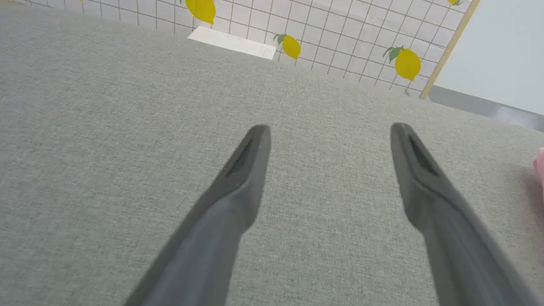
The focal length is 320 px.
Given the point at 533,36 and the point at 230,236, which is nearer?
the point at 230,236

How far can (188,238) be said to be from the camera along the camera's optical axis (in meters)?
0.073

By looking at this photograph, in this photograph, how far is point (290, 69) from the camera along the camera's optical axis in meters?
0.367

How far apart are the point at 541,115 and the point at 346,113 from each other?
3.986 feet

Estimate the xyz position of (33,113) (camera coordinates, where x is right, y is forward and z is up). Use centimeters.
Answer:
(-16.6, 23.7, 2.9)

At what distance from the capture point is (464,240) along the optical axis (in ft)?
0.210

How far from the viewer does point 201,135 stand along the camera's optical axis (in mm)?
247

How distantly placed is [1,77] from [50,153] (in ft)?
0.341

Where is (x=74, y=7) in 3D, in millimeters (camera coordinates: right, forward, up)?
(-533, 868, 394)

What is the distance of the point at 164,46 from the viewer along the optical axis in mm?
343

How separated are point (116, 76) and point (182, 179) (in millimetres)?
131

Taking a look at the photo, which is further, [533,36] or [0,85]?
[533,36]

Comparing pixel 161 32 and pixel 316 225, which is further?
pixel 161 32

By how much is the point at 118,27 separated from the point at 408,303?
38.7cm

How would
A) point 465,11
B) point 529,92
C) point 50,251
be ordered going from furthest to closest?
1. point 529,92
2. point 465,11
3. point 50,251

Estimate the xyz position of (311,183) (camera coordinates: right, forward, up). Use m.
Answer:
(0.028, 0.231, -0.022)

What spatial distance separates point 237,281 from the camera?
0.177 m

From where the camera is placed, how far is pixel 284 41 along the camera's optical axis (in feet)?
2.763

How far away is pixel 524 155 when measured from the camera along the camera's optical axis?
320 millimetres

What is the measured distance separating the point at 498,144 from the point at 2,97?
46.1 centimetres

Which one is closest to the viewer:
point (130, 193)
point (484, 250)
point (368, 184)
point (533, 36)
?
point (484, 250)

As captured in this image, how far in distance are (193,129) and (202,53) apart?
135 millimetres

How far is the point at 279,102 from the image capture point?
0.300 meters
